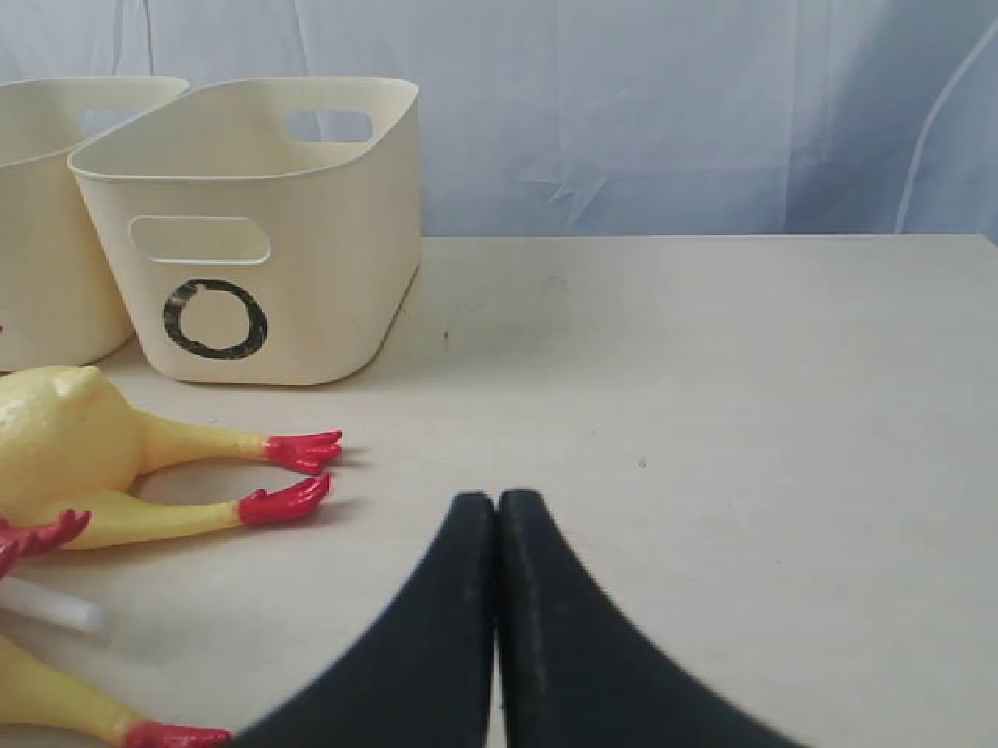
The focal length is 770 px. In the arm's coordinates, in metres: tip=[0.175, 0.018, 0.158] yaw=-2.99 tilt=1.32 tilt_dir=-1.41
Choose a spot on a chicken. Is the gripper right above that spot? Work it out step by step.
Chicken: at (47, 697)
Where the gripper would land: below the image
Offset right in the image ≈ -0.167 m
Offset up in the image ≈ 0.080 m
Image right, in the arm's axes = (cos(yaw), sin(yaw)) = (cos(-2.99), sin(-2.99)) = (-0.989, -0.151)
Image up, in the arm's axes = (-sin(yaw), cos(yaw)) = (0.151, -0.989)
Move = offset right · image right + offset up · image up = -0.167 · (-0.989, -0.151) + 0.080 · (0.151, -0.989) = (0.177, -0.054) m
Goal = tip + move = (0.175, 0.018) + (0.177, -0.054) = (0.352, -0.036) m
Length of the move = √(0.177² + (-0.054)²) = 0.185 m
Lined up (within 0.02 m)? 0.185 ≥ 0.02, so no
